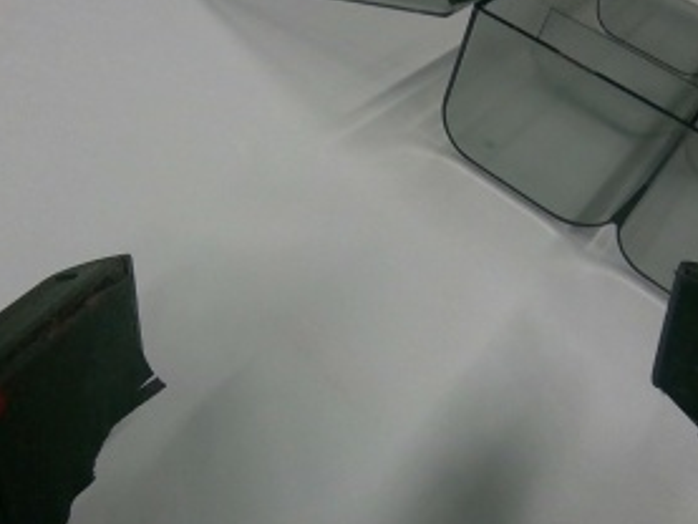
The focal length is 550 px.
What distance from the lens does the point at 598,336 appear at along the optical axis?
13.9cm

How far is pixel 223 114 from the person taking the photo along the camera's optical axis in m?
0.167

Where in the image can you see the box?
[570,122]

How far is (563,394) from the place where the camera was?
0.128 meters

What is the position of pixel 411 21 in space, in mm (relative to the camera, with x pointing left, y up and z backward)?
(-25, 96, -218)

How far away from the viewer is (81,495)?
0.326ft

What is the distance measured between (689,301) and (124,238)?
0.389 feet

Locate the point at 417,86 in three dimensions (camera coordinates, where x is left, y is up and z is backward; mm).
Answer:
(-24, 61, -192)

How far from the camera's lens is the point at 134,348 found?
88 millimetres

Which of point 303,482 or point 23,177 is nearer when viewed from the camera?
point 303,482

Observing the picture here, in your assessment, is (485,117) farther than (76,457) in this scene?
Yes

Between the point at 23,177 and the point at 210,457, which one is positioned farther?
the point at 23,177

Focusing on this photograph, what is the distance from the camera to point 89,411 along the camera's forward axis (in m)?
0.075

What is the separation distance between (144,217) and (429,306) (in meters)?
0.076

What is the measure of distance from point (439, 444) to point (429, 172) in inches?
3.27

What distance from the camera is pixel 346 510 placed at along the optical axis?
0.345 ft

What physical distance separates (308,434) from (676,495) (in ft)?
0.264

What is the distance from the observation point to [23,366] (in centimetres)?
6.2
